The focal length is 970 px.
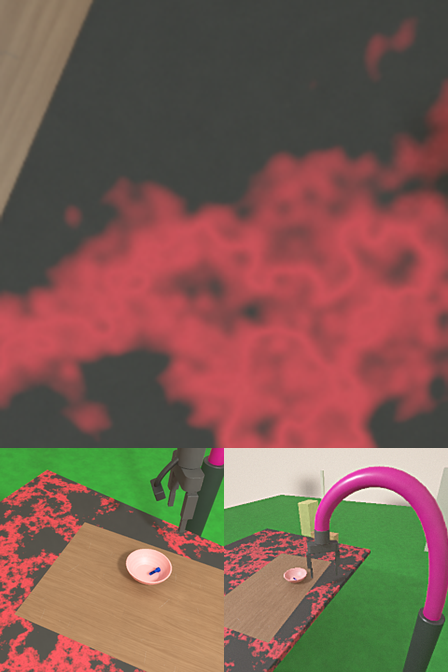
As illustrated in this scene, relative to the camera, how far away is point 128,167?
16.2 centimetres

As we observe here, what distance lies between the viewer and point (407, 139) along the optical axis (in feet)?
0.513

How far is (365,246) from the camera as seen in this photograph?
0.163 m

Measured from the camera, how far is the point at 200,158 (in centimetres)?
16.0

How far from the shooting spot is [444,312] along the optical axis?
0.545 ft

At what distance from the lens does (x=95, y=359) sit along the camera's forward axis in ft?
0.571
